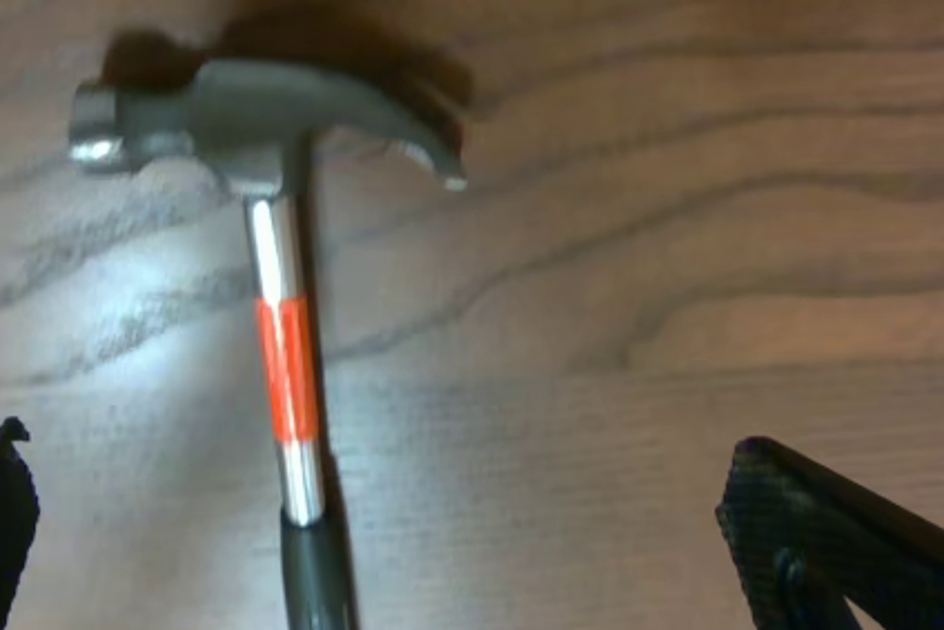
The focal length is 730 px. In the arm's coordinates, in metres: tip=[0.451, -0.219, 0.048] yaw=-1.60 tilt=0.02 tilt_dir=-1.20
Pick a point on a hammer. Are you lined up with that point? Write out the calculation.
Hammer: pixel (241, 121)
Going straight down, the gripper lands at: (366, 285)
Error right in the image ≈ -0.021 m
Error up in the image ≈ 0.038 m
Image right, in the arm's axes = (cos(yaw), sin(yaw)) = (cos(-1.60), sin(-1.60)) = (-0.029, -1.000)
Image up, in the arm's axes = (-sin(yaw), cos(yaw)) = (1.000, -0.029)
Move = error right · image right + error up · image up = -0.021 · (-0.029, -1.000) + 0.038 · (1.000, -0.029) = (0.039, 0.020) m
New position = tip + move = (0.451, -0.219) + (0.039, 0.020) = (0.490, -0.199) m
Length of the move = √(0.039² + 0.020²) = 0.044 m
Lined up (within 0.02 m)? 0.044 ≥ 0.02, so no
